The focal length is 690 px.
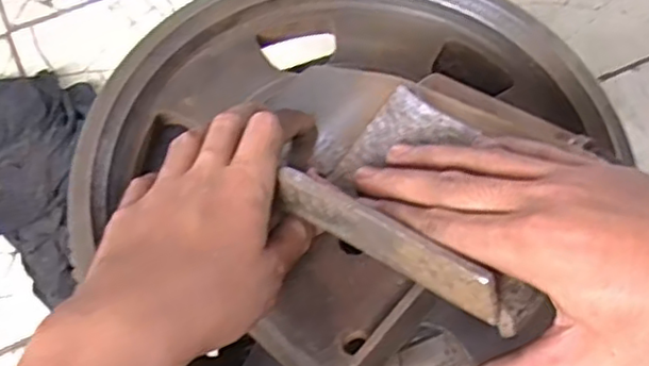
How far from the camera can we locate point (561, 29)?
35.16 inches

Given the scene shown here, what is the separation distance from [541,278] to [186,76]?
273 mm

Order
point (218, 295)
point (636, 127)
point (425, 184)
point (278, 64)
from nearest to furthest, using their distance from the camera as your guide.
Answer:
point (218, 295) → point (425, 184) → point (278, 64) → point (636, 127)

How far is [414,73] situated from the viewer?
448mm

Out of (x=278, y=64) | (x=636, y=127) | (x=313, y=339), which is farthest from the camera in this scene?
(x=636, y=127)

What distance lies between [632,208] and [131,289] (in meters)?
0.182

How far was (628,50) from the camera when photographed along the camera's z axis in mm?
871

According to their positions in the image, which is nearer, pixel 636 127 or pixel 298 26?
pixel 298 26

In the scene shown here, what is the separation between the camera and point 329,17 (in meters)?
0.461

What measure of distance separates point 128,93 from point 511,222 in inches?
9.71

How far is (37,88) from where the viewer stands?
0.761 meters

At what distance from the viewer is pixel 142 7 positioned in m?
0.882

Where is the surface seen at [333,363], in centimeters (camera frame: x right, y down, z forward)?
(0.4, 8.5, 32.4)

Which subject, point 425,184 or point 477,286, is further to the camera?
point 425,184

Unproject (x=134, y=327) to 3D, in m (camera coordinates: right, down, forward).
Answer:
(-0.064, 0.049, 0.233)

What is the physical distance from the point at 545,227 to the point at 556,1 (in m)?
0.723

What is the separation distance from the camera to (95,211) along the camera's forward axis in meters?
0.369

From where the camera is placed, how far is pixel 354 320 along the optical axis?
33.2 cm

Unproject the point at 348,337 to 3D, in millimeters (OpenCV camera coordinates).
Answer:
(11, 74, 328)

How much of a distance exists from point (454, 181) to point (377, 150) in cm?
6.1

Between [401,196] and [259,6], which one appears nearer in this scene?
[401,196]

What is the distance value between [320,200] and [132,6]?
66.7cm

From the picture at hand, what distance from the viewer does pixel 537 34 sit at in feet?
1.391
